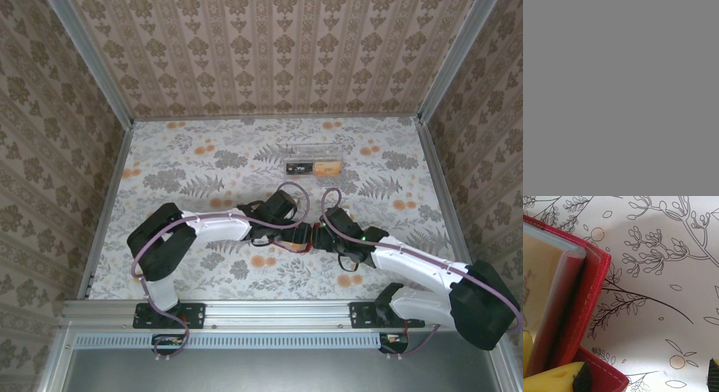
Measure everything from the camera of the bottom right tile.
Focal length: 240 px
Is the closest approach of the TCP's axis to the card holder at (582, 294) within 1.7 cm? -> nope
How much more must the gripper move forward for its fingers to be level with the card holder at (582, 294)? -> 0.031 m
